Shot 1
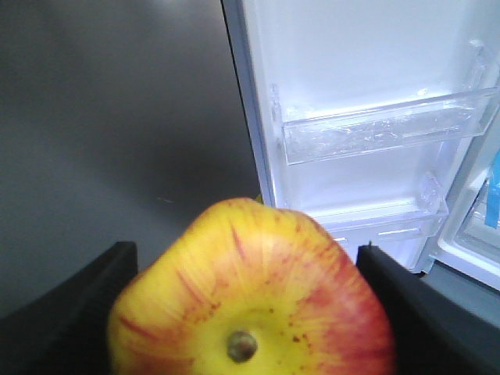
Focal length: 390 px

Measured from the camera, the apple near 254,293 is 8.6 centimeters away.
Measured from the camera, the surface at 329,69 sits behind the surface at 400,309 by 41.6 centimeters.
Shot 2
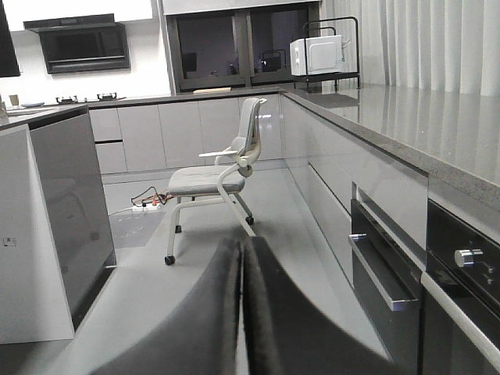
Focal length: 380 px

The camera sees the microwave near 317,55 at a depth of 266.4 centimeters.
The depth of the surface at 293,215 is 272.5 centimeters.
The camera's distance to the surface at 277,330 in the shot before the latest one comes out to 8.6 centimeters.
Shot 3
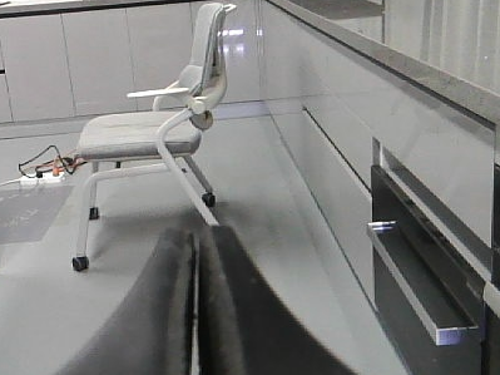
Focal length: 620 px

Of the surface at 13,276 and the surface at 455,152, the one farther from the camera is the surface at 13,276.
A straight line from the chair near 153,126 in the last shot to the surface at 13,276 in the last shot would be 71.6 centimeters long.
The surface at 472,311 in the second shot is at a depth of 68.1 centimeters.
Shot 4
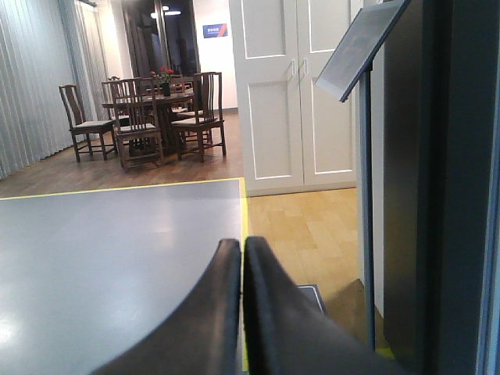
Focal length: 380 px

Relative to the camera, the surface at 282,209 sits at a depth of 292.5 centimeters.
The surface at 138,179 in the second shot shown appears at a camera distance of 410.5 centimeters.
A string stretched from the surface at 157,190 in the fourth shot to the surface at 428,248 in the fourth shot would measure 341.2 centimeters.
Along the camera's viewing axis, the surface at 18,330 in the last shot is 175.0 centimeters out.
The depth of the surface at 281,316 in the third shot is 9.0 centimeters.
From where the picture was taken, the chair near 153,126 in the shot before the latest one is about 225.6 centimeters away.
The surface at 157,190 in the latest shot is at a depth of 366.2 centimeters.
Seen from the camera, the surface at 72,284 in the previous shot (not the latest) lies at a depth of 208.5 centimeters.
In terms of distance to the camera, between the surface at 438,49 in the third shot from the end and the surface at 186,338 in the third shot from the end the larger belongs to the surface at 438,49 in the third shot from the end.
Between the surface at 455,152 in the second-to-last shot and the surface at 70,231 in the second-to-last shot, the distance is 183.5 centimeters.
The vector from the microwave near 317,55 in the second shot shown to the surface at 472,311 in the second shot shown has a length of 223.6 centimeters.
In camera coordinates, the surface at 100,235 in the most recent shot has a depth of 273.4 centimeters.
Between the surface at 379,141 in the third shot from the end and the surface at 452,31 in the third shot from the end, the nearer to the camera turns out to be the surface at 379,141 in the third shot from the end.
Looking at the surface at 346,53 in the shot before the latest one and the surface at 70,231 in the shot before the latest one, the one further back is the surface at 70,231 in the shot before the latest one.
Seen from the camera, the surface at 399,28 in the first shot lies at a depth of 47.0 centimeters.
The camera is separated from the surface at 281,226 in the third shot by 242.1 centimeters.
